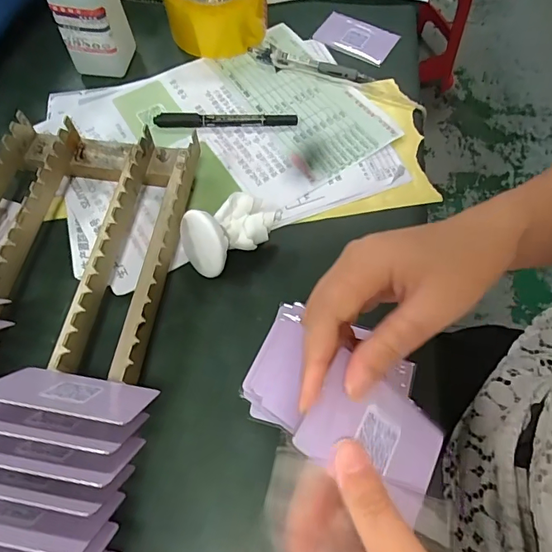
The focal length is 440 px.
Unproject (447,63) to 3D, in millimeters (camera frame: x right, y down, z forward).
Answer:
(557, -691, 1353)

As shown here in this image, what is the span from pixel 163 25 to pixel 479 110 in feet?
3.919

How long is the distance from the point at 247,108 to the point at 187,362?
0.816 ft

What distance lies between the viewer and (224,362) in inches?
12.97

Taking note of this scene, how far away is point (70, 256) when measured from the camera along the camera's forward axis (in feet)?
1.178

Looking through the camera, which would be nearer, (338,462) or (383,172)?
(338,462)

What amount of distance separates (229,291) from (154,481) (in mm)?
132

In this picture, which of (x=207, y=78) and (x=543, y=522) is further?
(x=207, y=78)

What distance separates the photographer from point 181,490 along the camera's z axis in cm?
29.9

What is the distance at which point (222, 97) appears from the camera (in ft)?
1.405

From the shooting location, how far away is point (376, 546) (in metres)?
0.203

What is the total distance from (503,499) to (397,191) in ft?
0.804

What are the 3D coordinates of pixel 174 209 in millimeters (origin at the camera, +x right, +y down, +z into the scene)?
(-78, -53, 335)

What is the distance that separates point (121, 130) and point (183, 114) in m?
0.062

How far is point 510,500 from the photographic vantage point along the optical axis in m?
0.341

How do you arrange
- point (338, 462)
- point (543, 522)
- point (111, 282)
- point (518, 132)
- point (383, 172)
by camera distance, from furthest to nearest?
point (518, 132), point (383, 172), point (111, 282), point (543, 522), point (338, 462)

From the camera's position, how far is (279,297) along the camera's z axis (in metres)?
0.350

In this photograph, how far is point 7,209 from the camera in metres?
0.376

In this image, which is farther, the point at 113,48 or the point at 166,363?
the point at 113,48

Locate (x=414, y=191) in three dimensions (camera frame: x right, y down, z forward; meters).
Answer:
(0.124, -0.076, 0.388)

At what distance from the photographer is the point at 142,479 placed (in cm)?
30.0

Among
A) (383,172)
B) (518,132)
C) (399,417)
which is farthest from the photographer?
(518,132)

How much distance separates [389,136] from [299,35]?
0.170 metres
